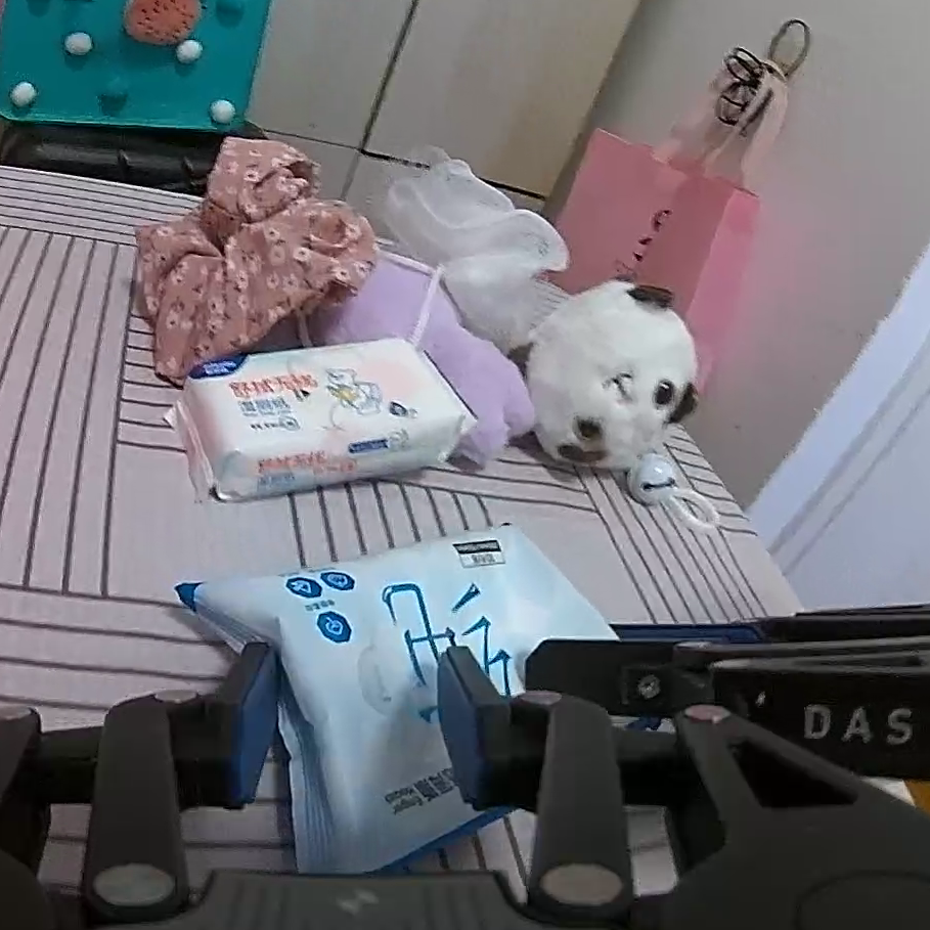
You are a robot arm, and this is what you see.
Q: When handing tools across in bottom-to-top image order, which of the teal handbag or the white wipes pack at (292, 419) passes over first?
1) the white wipes pack
2) the teal handbag
A: 1)
Q: Someone ordered these by distance from the lens, farthest first: the white wipes pack at (292, 419), then the teal handbag. Is that wrong or correct?
1) correct
2) wrong
A: 2)
Q: To have a horizontal scan of the image reach the white wipes pack at (292, 419) before the teal handbag, should it begin at the right or left edge?
1) left
2) right
A: 2)
Q: For the blue wet-wipe pack at (359, 632) and the teal handbag to be equally far from the camera by moving only the teal handbag, should the teal handbag go toward the camera or away from the camera?
1) away from the camera
2) toward the camera
A: 2)
Q: With the photo rotated by two full turns, is the white wipes pack at (292, 419) to the right or left of the teal handbag?
1) right
2) left
A: 1)
Q: Should a rope on the pink floral cloth at (263, 254) be pulled leftwards to centre it in the frame?
1) yes
2) no
A: 2)
